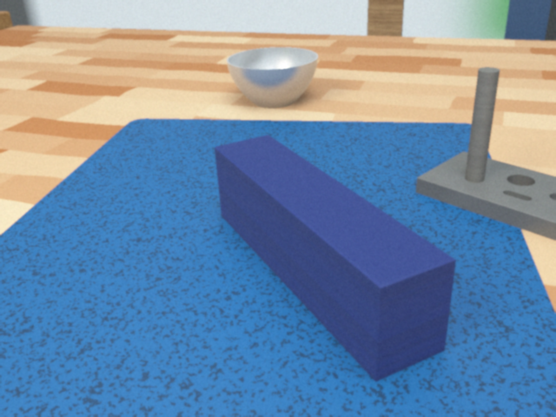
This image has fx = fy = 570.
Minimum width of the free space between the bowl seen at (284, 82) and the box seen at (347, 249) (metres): 0.17
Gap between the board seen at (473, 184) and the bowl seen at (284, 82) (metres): 0.17
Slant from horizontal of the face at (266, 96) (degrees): 54
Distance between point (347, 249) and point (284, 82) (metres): 0.31
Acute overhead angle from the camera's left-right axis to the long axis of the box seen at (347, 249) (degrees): 62
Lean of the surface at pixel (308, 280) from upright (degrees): 0
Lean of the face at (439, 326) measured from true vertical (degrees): 0
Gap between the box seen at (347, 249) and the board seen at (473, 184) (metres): 0.09
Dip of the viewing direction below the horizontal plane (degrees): 28
